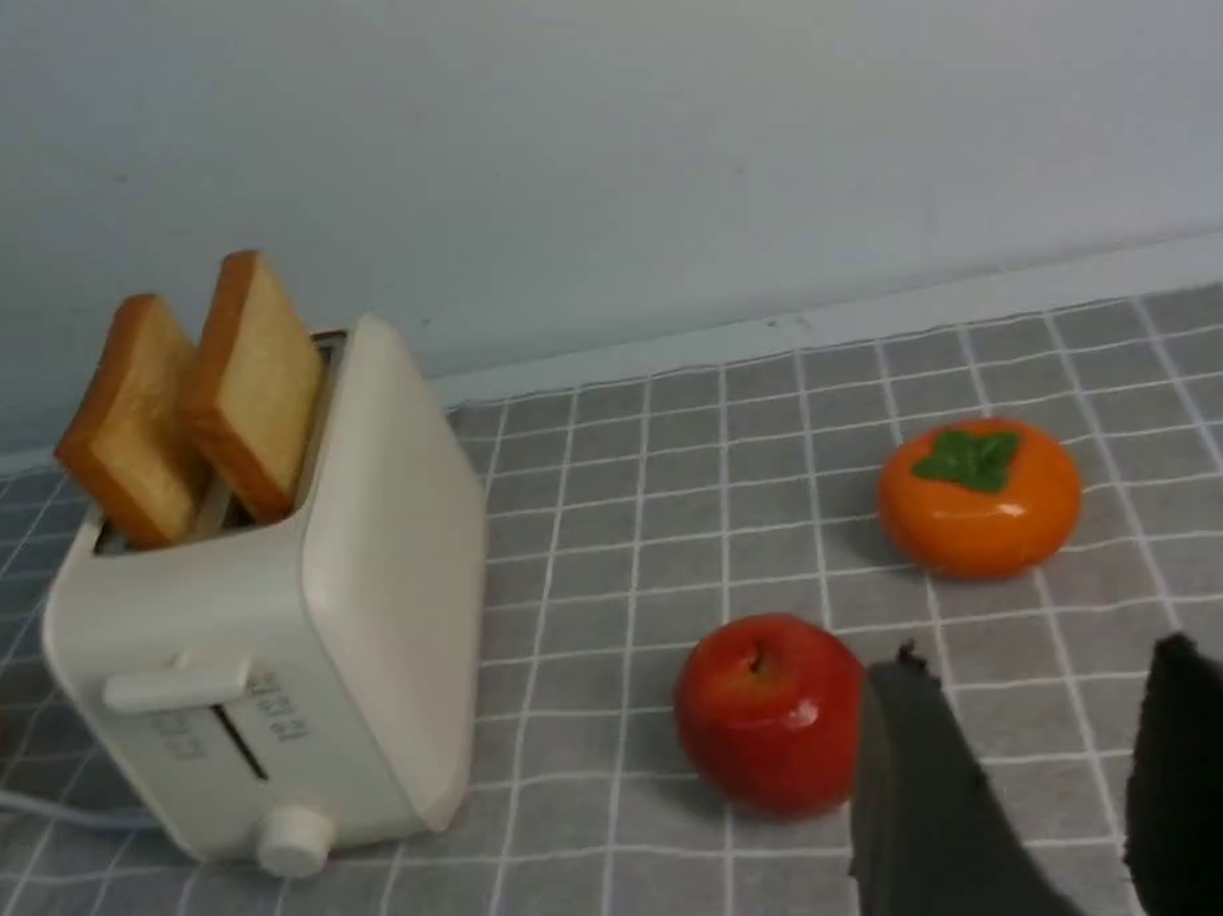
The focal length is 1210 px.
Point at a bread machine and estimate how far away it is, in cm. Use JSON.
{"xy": [263, 650], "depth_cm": 44.0}
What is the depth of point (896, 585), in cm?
57.9
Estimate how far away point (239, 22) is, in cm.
67.8
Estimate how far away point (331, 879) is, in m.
0.532
